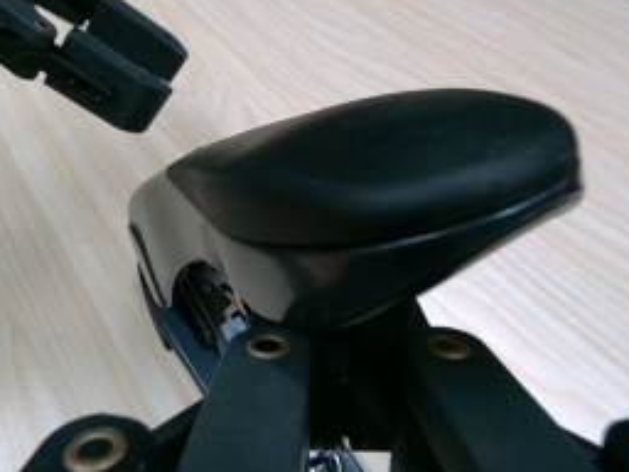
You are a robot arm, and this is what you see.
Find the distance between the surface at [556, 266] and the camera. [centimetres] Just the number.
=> 29.0
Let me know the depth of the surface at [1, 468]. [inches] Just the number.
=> 8.7
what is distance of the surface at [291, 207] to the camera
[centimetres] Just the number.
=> 7.1
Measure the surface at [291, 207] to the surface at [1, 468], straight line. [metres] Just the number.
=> 0.223
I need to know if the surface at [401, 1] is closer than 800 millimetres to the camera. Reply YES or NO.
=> YES
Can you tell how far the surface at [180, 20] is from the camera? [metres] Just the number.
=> 0.438
